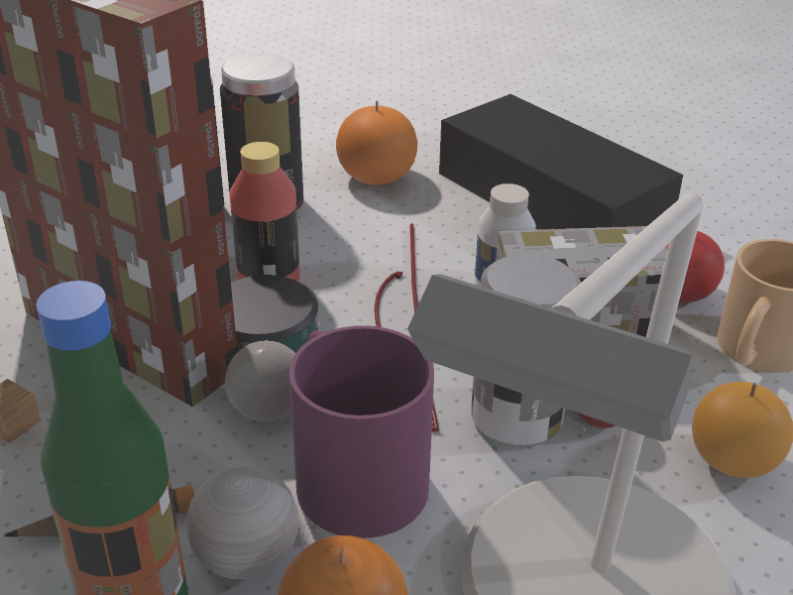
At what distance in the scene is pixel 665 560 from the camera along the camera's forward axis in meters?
0.621

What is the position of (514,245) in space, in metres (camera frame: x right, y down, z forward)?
(0.090, -0.040, 0.790)

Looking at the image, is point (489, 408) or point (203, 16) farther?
point (489, 408)

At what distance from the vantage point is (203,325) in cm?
72.8

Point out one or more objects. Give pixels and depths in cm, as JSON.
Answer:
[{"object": "box", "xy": [120, 177], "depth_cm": 66.8}]

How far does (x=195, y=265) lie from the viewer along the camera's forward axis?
0.697 m

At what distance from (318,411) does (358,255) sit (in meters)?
0.331

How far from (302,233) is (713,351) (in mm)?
371

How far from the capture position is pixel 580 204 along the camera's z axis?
2.948 feet

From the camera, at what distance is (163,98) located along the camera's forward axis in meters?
0.618

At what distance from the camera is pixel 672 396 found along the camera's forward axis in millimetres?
318

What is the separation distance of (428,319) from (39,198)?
0.480 m

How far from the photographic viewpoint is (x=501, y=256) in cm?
80.1

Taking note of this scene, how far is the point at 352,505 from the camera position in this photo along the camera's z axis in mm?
639

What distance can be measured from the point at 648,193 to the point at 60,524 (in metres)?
0.575

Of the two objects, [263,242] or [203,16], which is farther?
[263,242]

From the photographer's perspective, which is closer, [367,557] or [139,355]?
[367,557]

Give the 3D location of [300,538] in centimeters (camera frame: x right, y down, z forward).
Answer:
(-6.0, 15.2, 65.5)
